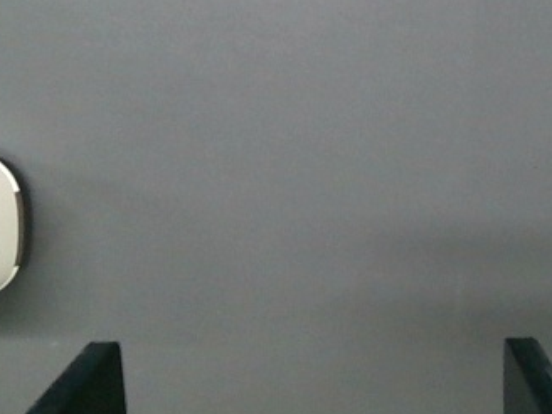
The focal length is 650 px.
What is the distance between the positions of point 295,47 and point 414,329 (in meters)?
0.28

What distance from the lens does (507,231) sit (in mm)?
571

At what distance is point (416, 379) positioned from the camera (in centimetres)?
61.5

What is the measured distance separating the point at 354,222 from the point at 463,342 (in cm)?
15.1

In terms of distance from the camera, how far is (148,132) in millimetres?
598

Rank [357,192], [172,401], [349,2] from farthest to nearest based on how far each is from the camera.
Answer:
[172,401] > [357,192] > [349,2]

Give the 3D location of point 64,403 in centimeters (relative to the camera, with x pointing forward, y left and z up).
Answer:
(13.3, 3.9, -3.7)

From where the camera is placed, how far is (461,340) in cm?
60.0

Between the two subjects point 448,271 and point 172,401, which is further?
point 172,401

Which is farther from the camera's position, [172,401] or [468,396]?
[172,401]

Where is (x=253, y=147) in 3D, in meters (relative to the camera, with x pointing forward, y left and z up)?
(0.587, 0.019, 0.054)

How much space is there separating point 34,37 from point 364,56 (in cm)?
29.3

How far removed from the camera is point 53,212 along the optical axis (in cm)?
62.9

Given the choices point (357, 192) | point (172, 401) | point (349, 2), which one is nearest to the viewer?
point (349, 2)

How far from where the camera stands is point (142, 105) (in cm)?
59.3

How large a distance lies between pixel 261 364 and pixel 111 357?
0.49 meters

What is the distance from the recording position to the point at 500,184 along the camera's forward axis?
22.12 inches

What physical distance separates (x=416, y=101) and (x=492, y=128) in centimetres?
7.1

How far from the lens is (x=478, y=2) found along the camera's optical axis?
529 mm

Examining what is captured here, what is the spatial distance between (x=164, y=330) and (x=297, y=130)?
0.23m

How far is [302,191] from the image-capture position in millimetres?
590

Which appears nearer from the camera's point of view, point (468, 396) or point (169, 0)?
point (169, 0)

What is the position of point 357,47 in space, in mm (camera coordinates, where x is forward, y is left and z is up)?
(553, -71, 138)
